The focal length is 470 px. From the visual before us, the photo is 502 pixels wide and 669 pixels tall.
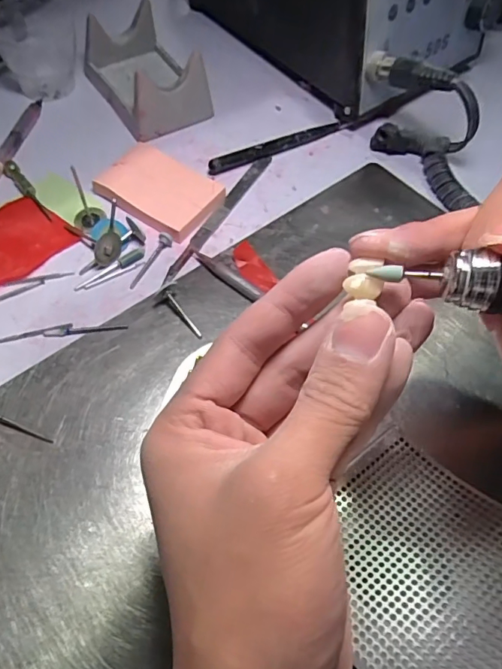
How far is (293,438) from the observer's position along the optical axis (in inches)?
5.06

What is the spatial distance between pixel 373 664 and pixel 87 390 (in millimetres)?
183

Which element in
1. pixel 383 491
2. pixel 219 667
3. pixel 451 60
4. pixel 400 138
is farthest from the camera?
pixel 451 60

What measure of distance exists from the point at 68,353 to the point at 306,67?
29.5cm

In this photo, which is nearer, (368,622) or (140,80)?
(368,622)

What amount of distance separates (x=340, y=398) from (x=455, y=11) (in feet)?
1.28

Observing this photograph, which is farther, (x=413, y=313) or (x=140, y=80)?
(x=140, y=80)

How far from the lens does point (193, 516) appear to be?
0.13 m

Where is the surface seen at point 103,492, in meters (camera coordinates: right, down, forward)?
(-0.073, 0.079, 0.221)

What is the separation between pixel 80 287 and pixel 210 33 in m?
0.31

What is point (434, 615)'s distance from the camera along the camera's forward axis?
0.18 metres

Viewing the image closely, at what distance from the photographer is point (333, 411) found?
13.5cm

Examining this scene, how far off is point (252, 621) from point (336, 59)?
381mm

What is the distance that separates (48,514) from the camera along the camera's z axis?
212 mm

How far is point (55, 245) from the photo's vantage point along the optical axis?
30.5 centimetres

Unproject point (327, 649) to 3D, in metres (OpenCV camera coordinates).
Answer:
(0.019, 0.080, 0.113)

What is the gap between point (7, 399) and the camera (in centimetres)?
24.2

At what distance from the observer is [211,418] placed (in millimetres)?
149

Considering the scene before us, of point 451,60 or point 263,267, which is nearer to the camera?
point 263,267

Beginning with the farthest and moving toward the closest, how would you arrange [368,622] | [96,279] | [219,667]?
[96,279] → [368,622] → [219,667]

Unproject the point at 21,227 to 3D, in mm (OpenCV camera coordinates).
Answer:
(-152, -68, 307)

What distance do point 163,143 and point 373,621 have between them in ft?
1.08

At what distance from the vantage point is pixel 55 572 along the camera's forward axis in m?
0.20
